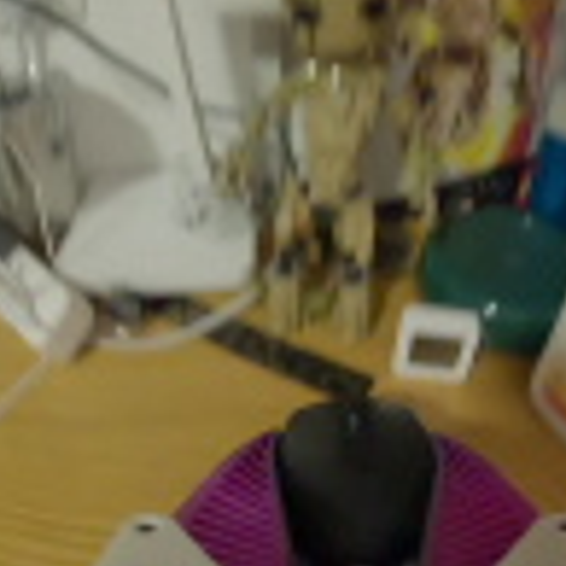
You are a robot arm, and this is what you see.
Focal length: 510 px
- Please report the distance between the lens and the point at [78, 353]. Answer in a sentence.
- The point at [78, 353] sits 0.305 m from the camera.
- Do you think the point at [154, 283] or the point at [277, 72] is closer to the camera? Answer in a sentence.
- The nearer to the camera, of the point at [154, 283] and the point at [277, 72], is the point at [154, 283].
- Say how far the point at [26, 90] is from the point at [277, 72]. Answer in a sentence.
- Taking depth into account, the point at [26, 90] and the point at [277, 72] are 0.197 m apart.
